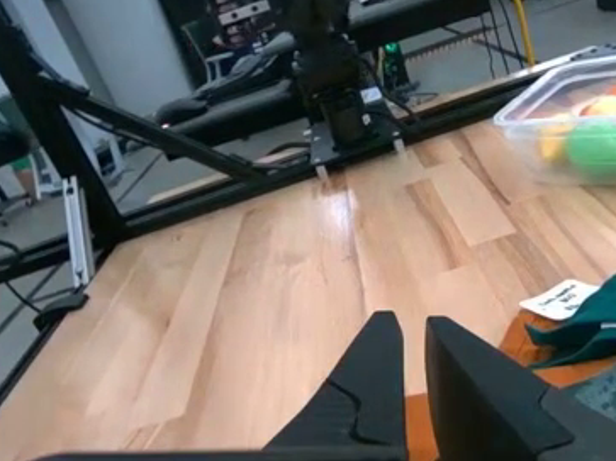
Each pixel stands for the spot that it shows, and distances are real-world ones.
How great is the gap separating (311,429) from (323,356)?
1.096 ft

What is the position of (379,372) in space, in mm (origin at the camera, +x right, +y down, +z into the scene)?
(10, 20, 77)

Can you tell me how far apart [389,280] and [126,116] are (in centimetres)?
45.3

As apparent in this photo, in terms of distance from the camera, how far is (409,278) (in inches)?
17.29

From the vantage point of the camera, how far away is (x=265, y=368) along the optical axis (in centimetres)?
40.4

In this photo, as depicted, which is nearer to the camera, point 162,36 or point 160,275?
point 160,275

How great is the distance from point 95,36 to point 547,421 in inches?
233.20

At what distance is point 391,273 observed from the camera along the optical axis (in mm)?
456

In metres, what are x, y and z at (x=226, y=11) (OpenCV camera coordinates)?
(-0.079, -0.215, 0.551)

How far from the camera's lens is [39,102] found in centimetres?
71.2

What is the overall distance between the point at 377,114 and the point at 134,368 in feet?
1.553

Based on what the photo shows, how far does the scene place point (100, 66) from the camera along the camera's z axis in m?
5.409

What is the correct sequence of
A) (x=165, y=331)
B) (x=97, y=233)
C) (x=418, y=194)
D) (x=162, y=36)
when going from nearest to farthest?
(x=165, y=331), (x=418, y=194), (x=97, y=233), (x=162, y=36)

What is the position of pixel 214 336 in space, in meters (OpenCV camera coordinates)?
(-0.078, 0.090, 0.470)

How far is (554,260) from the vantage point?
388mm

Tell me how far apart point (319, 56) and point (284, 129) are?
0.416 metres

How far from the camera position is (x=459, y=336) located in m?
0.092

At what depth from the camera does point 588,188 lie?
460 mm

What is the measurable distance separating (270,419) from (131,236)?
51.1cm

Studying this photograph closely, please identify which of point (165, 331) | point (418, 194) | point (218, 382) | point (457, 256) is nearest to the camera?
point (218, 382)

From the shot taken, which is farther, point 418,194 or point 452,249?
point 418,194

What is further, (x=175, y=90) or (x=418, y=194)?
(x=175, y=90)

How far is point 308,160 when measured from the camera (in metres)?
0.755
